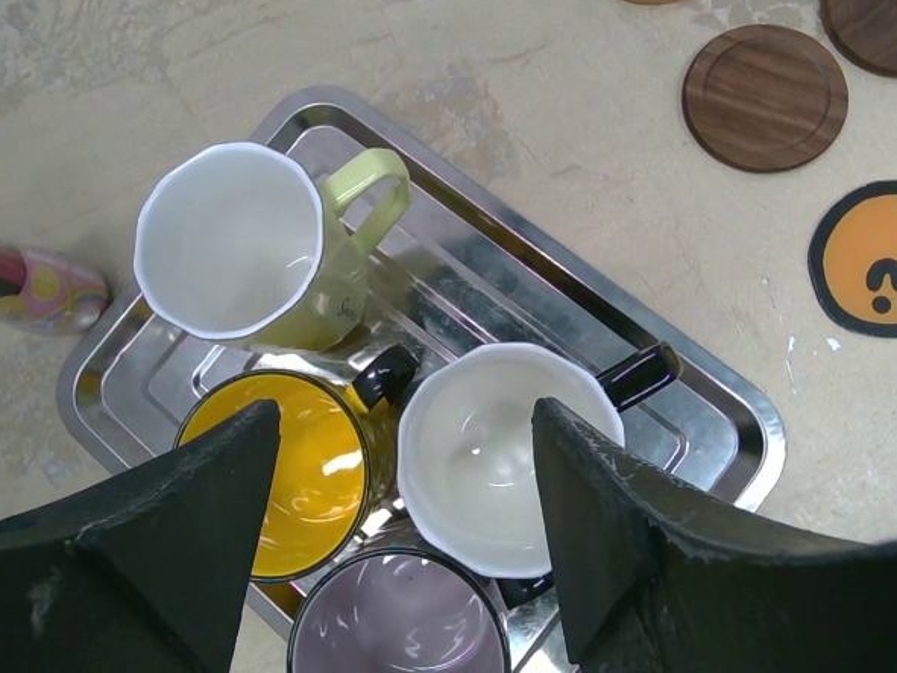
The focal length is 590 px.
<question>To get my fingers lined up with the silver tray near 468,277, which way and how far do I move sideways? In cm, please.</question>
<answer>right by 2.7</answer>
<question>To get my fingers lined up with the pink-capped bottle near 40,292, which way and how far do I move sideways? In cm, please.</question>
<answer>left by 19.7</answer>
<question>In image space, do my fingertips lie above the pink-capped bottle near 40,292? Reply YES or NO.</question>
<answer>NO.</answer>
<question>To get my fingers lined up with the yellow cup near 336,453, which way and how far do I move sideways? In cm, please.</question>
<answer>left by 4.7</answer>
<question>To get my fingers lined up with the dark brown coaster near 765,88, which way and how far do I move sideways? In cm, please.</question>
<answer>right by 19.8</answer>
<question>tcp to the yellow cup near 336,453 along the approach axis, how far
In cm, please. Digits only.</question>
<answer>8.1</answer>
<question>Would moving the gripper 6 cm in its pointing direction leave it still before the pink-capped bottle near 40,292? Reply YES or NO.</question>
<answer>YES.</answer>
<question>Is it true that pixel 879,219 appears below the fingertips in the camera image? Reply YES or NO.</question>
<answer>NO.</answer>
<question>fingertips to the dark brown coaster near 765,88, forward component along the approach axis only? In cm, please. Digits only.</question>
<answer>23.8</answer>
